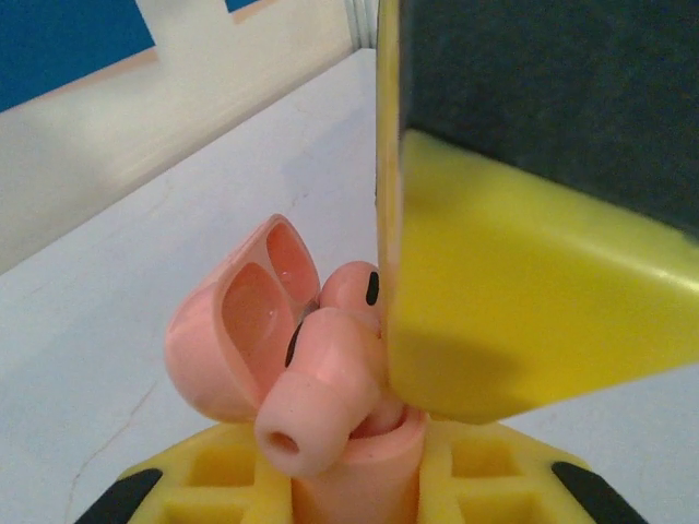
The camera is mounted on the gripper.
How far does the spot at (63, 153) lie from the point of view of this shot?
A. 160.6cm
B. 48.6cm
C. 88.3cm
B
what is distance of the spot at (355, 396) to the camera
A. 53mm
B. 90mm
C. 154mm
A
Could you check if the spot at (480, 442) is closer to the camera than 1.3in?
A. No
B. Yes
A
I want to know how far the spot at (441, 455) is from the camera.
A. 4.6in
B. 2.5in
B
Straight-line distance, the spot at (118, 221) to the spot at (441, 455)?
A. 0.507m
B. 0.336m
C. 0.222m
A
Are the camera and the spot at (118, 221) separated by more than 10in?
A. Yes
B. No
A
